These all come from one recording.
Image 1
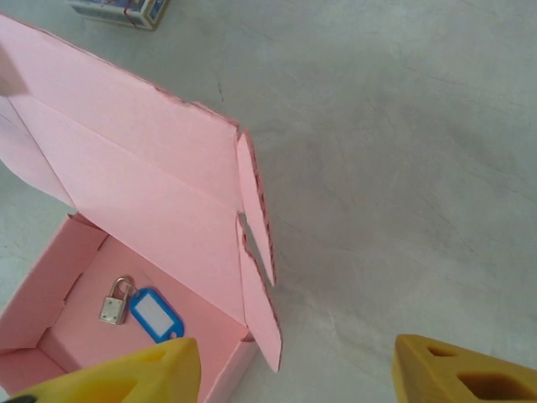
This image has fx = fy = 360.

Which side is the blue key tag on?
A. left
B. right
A
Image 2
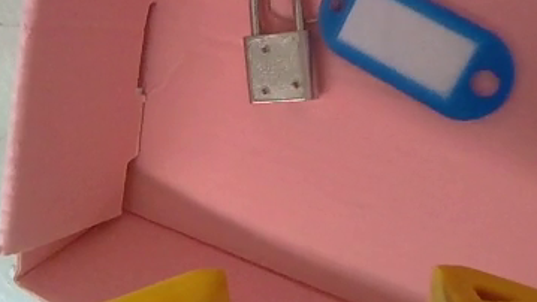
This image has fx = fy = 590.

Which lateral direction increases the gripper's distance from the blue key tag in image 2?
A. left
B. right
A
